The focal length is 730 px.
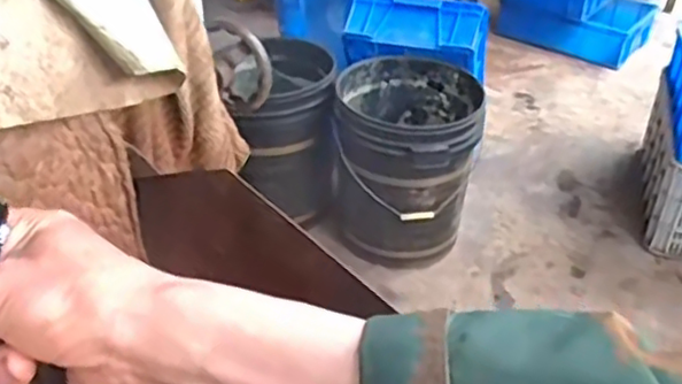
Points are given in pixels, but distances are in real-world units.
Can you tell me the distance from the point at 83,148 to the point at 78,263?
236mm

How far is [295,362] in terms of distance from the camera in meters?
0.277

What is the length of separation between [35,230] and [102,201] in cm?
22.1

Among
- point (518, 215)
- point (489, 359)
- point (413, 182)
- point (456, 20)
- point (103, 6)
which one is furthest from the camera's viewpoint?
point (518, 215)

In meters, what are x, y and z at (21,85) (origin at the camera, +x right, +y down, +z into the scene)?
(-0.199, -0.066, 0.452)

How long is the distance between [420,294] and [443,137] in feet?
1.415

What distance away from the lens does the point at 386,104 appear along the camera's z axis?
6.654 feet

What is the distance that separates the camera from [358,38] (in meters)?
1.962

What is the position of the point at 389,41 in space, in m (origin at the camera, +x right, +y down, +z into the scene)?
(0.130, -0.399, 1.940)

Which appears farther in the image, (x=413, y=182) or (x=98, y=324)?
(x=413, y=182)

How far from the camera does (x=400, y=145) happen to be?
1.676 m

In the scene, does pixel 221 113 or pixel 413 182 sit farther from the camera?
pixel 413 182

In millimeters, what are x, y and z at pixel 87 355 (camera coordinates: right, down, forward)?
(-99, 64, 284)

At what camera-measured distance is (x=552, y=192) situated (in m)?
2.255

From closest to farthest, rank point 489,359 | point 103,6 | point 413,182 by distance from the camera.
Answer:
1. point 489,359
2. point 103,6
3. point 413,182

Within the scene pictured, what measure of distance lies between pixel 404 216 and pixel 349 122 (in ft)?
0.932

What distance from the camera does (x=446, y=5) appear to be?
6.475 feet

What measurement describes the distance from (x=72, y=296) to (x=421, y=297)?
164.8 centimetres

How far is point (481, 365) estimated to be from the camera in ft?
0.841

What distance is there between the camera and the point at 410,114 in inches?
79.81

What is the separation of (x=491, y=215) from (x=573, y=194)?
30.9cm

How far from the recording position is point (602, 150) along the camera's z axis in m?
2.441

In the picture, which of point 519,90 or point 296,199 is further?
point 519,90
